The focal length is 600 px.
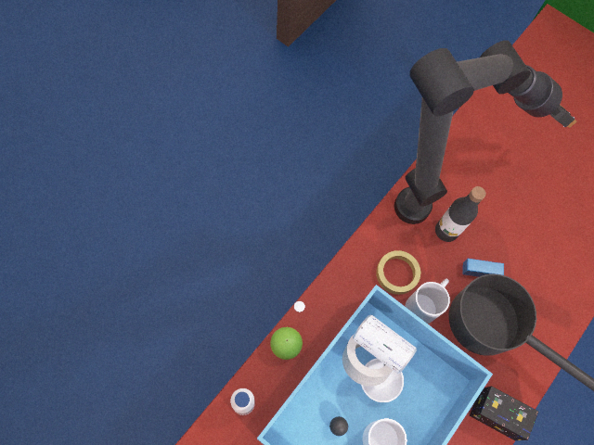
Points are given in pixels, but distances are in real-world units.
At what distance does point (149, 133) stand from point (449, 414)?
172.6 cm

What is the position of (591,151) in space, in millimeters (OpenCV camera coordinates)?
(777, -187, 1583)

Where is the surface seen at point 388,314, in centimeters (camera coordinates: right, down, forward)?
(20.9, 21.1, 137.3)

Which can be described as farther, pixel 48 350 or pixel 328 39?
pixel 328 39

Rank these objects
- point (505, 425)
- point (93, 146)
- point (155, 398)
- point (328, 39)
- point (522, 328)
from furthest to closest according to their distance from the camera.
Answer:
point (328, 39) → point (93, 146) → point (155, 398) → point (522, 328) → point (505, 425)

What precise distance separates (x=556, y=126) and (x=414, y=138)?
99.0cm

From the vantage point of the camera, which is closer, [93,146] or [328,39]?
[93,146]

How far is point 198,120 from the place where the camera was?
8.350ft

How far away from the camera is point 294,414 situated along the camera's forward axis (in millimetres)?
1302

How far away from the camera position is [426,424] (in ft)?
4.300

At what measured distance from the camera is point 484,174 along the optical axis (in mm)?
1541

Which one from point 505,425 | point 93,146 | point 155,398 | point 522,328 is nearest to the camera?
point 505,425

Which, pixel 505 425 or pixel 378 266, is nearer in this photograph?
pixel 505 425

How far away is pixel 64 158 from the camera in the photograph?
2.447 m

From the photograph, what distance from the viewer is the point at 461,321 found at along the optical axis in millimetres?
1310

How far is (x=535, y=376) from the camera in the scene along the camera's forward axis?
53.69 inches

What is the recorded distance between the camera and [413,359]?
1.360m

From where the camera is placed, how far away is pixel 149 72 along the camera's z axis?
2.615 meters

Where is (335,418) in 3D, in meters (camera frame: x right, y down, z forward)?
(0.082, 0.417, 1.276)

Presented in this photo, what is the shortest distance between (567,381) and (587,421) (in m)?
0.150

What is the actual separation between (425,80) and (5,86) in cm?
222.6

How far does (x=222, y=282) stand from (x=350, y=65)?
44.86 inches

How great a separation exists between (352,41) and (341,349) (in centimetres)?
177.8
